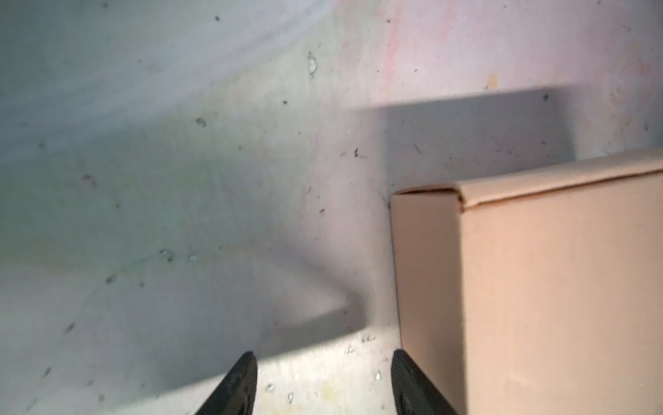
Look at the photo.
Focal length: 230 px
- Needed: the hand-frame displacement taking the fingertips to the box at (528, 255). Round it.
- 3 in right, 2 in up, 0 in forward
